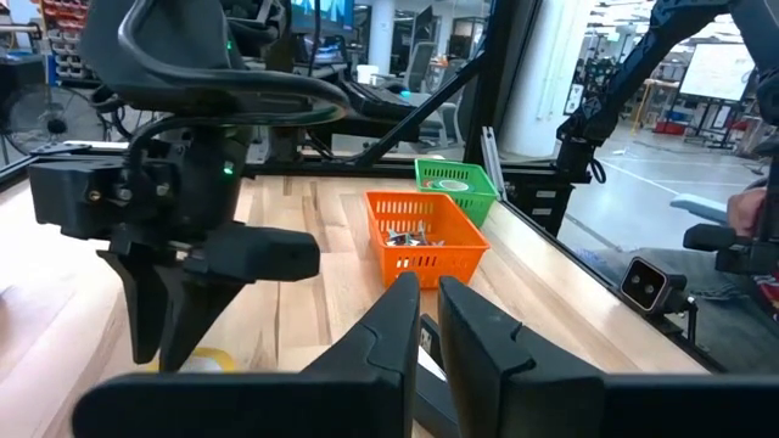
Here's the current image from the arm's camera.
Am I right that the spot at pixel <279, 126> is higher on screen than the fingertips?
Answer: Yes.
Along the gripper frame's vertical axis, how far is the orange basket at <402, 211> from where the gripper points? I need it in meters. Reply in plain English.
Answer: The up/down move of the end effector in its own frame that lines it up with the orange basket at <402, 211> is 0.106 meters down.
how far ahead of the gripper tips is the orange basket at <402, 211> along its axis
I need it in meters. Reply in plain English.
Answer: The gripper's remaining advance to be level with the orange basket at <402, 211> is 0.393 meters.
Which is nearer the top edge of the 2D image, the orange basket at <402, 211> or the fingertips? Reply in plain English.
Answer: The orange basket at <402, 211> is closer to the top edge than the fingertips.
